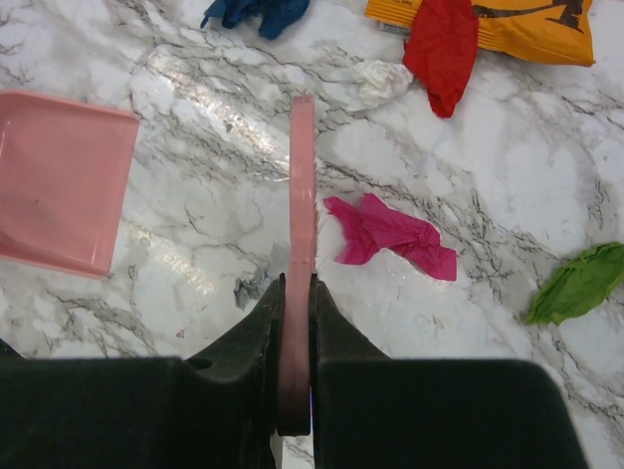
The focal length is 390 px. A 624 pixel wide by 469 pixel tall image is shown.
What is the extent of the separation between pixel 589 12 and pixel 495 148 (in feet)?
0.448

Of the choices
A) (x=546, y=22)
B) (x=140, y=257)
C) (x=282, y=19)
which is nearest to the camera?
(x=546, y=22)

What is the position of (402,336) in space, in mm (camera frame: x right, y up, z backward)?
(77, -86, -329)

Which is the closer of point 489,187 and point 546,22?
point 546,22

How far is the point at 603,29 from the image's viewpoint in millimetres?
319

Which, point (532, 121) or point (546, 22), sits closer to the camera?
point (546, 22)

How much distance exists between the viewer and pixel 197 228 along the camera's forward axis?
338mm

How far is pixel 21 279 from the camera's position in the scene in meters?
0.346

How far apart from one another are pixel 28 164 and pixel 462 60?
377 millimetres

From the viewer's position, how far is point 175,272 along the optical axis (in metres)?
0.339

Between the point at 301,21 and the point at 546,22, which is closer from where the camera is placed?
the point at 546,22

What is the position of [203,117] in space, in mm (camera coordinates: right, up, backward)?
(-93, 100, -337)

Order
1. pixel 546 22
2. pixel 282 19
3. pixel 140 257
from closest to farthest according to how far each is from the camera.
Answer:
pixel 546 22 → pixel 282 19 → pixel 140 257

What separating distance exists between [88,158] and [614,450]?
51.4 cm

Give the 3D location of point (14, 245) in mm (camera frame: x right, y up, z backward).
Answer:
(-263, -10, -345)

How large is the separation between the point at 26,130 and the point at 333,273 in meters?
0.299

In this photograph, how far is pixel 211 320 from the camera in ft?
1.107

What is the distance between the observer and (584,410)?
0.321 m

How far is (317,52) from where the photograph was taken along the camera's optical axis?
33.1 centimetres

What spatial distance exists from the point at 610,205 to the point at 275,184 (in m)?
0.281

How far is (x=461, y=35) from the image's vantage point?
293 millimetres

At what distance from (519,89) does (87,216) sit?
1.264 ft

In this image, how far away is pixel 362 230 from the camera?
0.320 metres
